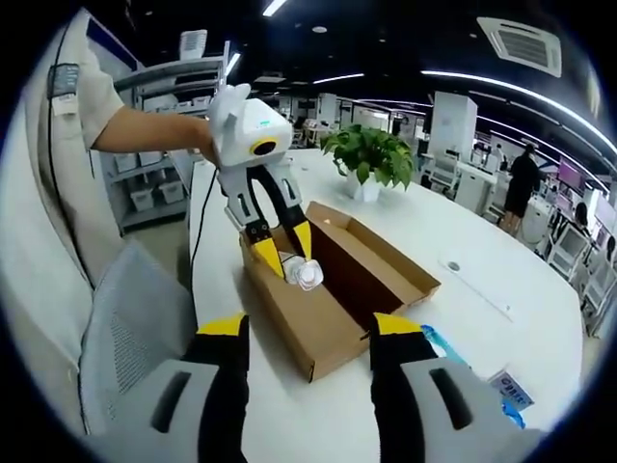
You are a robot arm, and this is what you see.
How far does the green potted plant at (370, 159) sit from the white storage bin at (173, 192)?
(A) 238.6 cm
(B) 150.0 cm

(A)

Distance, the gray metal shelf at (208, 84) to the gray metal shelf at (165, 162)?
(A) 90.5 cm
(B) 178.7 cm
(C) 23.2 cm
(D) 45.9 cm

(B)

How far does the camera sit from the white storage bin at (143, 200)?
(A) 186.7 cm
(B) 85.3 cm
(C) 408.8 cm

(A)

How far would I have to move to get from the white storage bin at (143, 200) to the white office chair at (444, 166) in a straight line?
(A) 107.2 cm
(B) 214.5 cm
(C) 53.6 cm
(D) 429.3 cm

(D)

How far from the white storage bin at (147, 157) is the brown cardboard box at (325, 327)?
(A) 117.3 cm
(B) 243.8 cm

(B)

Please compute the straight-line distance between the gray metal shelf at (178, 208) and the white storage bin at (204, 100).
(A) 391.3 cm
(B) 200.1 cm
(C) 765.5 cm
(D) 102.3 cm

(B)

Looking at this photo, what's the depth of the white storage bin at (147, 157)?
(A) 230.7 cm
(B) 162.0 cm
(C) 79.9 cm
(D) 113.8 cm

(B)

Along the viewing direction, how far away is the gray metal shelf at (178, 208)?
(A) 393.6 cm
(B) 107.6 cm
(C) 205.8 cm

(C)

